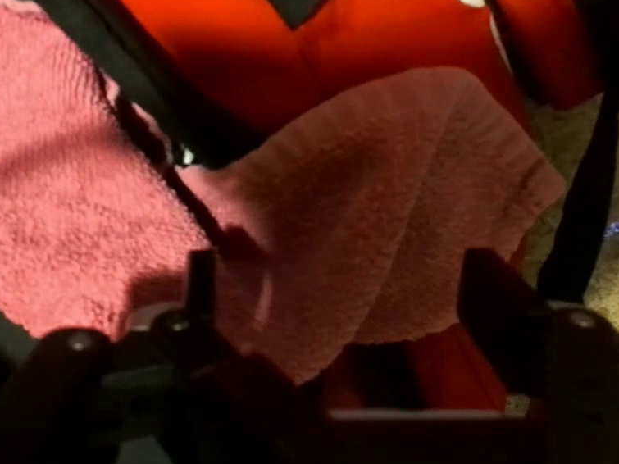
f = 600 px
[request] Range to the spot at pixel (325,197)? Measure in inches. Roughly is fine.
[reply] Close to 7 inches.
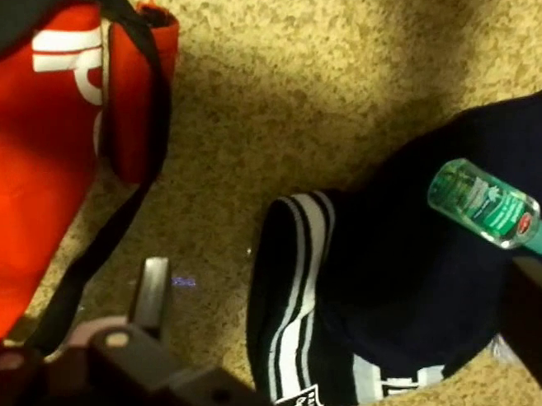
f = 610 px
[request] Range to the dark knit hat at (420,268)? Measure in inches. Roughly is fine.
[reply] Close to 17 inches.
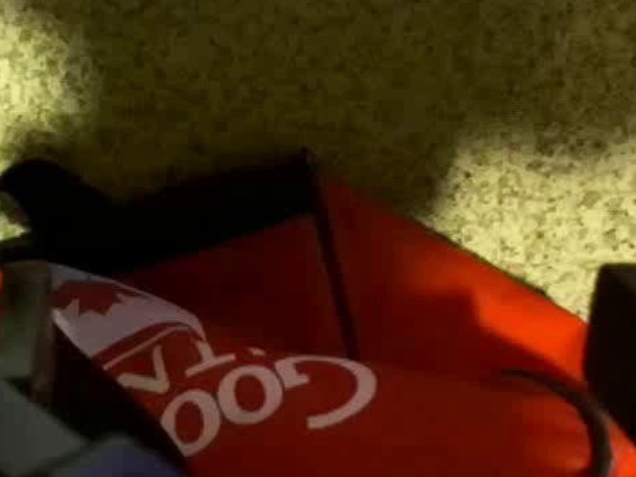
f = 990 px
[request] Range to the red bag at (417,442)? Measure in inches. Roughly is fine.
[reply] Close to 10 inches.
